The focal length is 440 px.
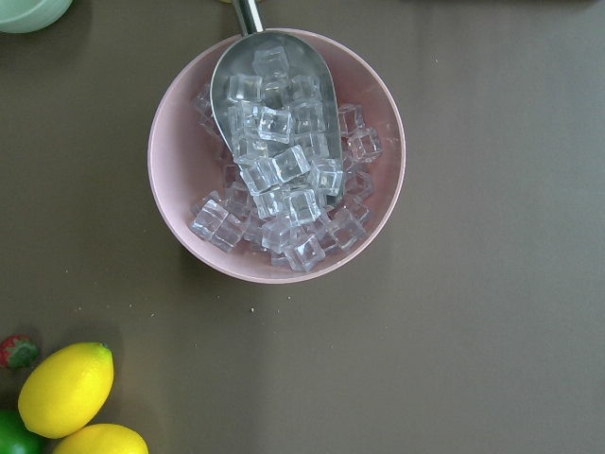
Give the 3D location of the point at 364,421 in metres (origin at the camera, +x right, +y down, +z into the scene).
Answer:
(0.057, 0.183, 0.409)

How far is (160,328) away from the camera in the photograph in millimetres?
425

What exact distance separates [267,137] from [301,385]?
23.3 cm

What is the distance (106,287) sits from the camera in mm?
431

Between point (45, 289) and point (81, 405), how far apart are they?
5.03 inches

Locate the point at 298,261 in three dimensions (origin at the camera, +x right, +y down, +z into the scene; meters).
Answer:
(-0.004, 0.028, 0.346)

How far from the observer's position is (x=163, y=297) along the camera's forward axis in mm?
427

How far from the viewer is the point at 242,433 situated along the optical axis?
1.356 feet

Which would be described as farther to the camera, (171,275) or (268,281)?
(171,275)

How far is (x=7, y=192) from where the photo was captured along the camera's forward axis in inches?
17.43

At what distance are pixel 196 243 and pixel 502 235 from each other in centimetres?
28.4

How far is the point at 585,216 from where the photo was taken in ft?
1.36

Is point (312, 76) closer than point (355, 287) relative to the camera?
Yes

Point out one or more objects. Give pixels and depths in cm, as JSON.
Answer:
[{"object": "pink ice bowl", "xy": [171, 152], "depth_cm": 36.3}]

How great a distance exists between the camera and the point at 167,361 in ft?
1.38

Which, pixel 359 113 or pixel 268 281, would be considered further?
pixel 359 113

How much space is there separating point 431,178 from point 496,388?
8.10 inches

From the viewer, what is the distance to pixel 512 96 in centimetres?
42.7
